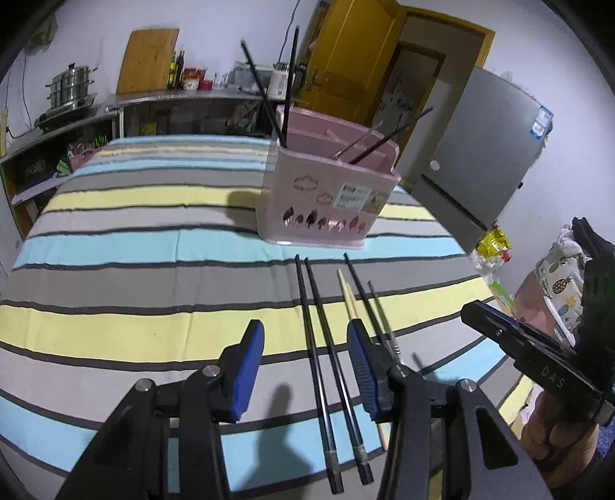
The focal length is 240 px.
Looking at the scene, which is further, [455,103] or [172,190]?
[455,103]

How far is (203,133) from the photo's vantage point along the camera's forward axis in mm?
1268

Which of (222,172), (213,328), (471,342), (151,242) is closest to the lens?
(213,328)

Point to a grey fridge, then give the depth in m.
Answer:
[481, 165], 0.854 m

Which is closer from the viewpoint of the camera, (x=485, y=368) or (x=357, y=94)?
(x=485, y=368)

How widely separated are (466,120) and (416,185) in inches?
19.41

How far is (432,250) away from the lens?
0.363 m

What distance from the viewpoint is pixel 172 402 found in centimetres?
6.2

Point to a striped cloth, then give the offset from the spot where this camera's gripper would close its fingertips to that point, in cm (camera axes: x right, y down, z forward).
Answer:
(135, 269), offset (-16.5, -2.9, 5.8)

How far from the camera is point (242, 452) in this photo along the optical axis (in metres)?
0.120

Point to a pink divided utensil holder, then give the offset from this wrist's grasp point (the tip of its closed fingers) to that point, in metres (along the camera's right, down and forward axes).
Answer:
(327,192), offset (0.025, -0.110, 0.110)

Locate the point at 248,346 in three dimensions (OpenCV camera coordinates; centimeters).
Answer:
(-2.4, 3.5, 9.5)

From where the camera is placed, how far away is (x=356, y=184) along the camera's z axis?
0.238 metres

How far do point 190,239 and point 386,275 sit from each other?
0.777 ft

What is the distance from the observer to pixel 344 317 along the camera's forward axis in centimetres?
22.8

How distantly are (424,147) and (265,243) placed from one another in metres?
3.074

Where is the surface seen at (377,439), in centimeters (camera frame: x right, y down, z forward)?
(6.0, 14.4, 14.8)

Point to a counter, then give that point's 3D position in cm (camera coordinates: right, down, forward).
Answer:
(150, 95), at (-74.9, -82.2, 74.8)

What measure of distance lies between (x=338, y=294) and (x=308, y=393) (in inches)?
4.34

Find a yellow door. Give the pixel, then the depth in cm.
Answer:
(346, 69), 129.7 cm

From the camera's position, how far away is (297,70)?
1.056 metres

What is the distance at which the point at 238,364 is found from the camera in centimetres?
8.3
